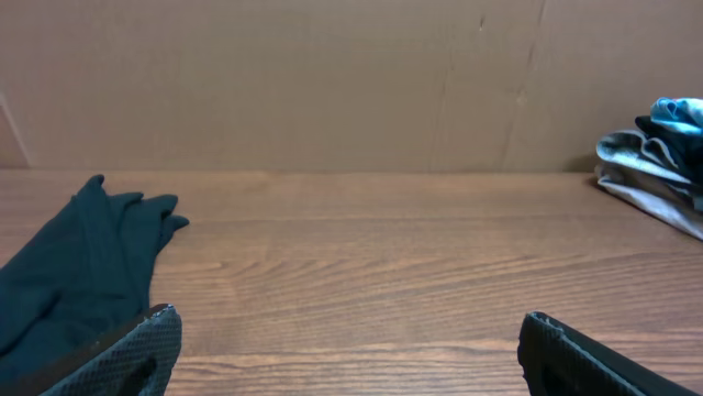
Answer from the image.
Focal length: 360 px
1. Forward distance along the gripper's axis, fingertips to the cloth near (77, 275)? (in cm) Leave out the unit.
19.9
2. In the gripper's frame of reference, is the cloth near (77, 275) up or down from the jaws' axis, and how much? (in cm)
down by 14.1
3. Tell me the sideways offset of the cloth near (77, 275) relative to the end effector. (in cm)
left by 26.3
